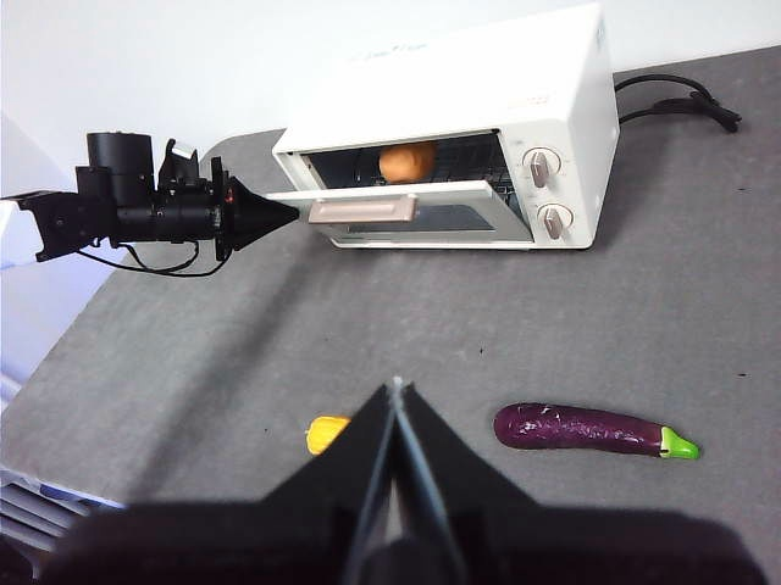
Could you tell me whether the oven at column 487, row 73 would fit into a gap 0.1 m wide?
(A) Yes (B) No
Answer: (B) No
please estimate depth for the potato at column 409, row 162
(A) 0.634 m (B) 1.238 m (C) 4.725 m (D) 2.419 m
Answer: (A) 0.634 m
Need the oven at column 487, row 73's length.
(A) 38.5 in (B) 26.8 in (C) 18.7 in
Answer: (C) 18.7 in
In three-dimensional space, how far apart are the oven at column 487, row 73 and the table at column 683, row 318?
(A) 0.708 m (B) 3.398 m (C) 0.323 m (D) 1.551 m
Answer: (C) 0.323 m
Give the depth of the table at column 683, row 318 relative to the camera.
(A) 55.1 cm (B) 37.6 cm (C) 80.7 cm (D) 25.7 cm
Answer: (A) 55.1 cm
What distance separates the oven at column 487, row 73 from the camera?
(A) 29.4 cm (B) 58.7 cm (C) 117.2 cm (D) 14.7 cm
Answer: (B) 58.7 cm
